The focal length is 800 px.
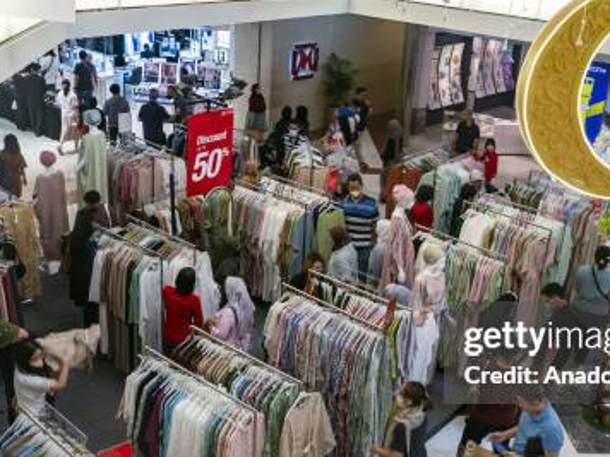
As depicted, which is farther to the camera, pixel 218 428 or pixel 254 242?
pixel 254 242

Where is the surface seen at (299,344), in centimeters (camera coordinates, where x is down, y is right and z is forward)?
(96, -5, 656)

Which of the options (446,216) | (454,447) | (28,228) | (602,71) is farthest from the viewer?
(602,71)

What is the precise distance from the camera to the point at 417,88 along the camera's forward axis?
18.1 meters

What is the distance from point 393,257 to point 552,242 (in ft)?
6.03

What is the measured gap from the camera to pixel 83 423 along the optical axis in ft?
24.1

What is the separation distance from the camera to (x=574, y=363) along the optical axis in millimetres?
8573

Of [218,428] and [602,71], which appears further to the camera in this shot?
[602,71]

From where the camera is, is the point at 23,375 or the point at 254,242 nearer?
the point at 23,375

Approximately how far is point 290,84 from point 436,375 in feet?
32.0

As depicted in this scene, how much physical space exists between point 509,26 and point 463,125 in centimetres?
170

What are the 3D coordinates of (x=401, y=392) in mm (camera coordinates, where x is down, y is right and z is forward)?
(1158, 683, 5560)

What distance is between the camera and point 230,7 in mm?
12379

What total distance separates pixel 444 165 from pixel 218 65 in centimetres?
991

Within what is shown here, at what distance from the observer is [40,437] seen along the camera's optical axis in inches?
200

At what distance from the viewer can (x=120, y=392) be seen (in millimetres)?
7874

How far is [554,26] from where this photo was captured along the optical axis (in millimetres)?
5115

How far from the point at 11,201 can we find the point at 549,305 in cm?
575

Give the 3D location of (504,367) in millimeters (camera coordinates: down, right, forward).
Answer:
(1232, 1773, 6965)

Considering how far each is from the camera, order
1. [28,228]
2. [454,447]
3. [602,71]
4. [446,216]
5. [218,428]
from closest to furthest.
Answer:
[218,428], [454,447], [28,228], [446,216], [602,71]

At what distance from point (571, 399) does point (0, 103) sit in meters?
13.9

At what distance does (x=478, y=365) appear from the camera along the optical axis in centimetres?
832

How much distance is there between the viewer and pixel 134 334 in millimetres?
7889
